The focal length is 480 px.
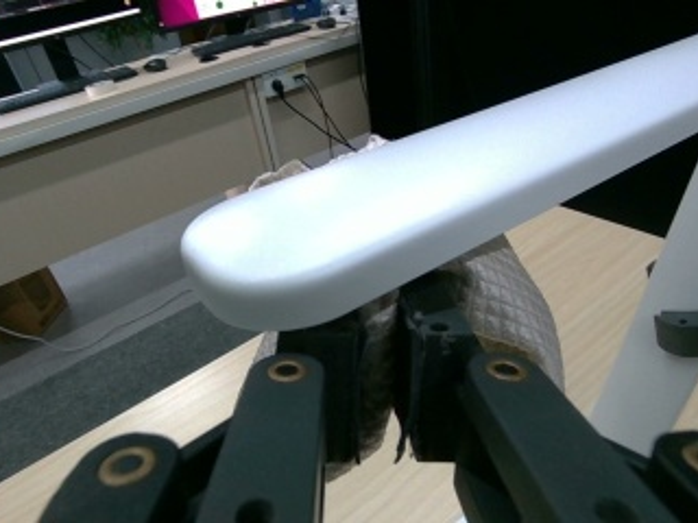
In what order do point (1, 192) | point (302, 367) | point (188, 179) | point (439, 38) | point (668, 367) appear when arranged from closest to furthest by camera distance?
point (302, 367)
point (668, 367)
point (1, 192)
point (439, 38)
point (188, 179)

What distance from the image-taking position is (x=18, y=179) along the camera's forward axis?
1.255 m

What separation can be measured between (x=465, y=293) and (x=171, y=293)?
184.0 cm

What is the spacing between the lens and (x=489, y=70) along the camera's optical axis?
1365 mm

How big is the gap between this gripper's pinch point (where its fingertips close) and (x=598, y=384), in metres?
0.389

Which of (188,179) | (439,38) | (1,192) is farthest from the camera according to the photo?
(188,179)

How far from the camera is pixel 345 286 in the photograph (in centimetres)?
7.3

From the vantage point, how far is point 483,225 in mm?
86

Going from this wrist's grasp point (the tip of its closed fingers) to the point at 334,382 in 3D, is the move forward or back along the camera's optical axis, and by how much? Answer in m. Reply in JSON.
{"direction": "back", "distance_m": 0.035}

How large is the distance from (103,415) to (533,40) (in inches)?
61.25

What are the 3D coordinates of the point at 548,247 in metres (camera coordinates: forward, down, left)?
(0.599, -0.018, -0.248)

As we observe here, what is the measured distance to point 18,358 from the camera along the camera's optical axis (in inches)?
62.27

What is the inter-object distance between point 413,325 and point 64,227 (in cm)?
157.7

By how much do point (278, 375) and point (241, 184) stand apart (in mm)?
1722

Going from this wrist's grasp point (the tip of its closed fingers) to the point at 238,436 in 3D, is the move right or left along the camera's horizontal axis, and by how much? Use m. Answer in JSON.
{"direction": "left", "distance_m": 0.018}

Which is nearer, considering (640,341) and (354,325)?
(354,325)

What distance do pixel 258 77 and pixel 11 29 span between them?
2.567ft

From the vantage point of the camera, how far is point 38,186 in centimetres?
129.3

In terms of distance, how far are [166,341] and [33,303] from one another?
1.772 ft

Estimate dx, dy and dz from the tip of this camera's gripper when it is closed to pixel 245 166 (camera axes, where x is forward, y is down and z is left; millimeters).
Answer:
(1585, -351, 380)

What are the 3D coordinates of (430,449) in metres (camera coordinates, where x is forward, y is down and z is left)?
(0.083, 0.033, -0.014)

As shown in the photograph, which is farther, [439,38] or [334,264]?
[439,38]

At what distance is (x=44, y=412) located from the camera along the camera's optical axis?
1358 mm

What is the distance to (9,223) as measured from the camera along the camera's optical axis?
1292mm

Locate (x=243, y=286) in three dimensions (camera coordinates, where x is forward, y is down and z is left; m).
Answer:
(0.069, 0.004, 0.016)

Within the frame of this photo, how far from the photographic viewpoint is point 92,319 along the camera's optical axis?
1.717 metres

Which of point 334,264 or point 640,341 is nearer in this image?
point 334,264
